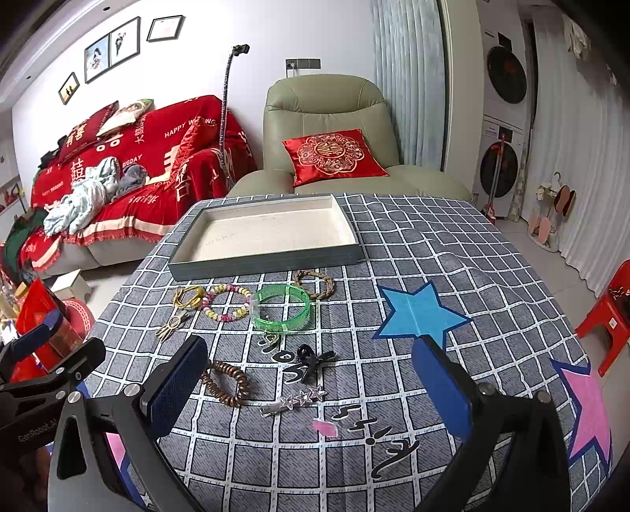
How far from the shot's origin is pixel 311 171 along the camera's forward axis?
96.7cm

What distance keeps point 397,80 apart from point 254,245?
4.758 feet

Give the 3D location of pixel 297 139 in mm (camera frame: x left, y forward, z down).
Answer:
(54, 1111, -662)

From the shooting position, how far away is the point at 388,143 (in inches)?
47.81

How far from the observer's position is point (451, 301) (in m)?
0.28

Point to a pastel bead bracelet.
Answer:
(228, 302)

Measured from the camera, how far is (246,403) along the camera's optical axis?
196 mm

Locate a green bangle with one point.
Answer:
[280,307]

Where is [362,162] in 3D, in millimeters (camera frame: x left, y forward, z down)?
(-238, 986, -472)

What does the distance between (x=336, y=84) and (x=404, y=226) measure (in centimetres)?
120.2

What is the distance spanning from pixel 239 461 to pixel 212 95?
1866 mm

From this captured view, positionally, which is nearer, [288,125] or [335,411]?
[335,411]

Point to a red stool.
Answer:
[608,307]

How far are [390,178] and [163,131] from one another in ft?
4.91

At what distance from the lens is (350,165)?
0.97 m

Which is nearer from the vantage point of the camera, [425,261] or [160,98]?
[425,261]

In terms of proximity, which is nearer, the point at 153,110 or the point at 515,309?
the point at 515,309

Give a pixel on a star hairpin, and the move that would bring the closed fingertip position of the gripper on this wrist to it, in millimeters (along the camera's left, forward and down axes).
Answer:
(292,400), offset (15, 66, 82)

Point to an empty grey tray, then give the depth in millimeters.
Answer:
(267, 264), 339 millimeters

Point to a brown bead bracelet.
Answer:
(226, 384)

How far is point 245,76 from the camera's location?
131.7cm

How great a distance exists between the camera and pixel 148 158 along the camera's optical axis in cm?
129.1

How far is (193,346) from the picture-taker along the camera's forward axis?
0.308 ft
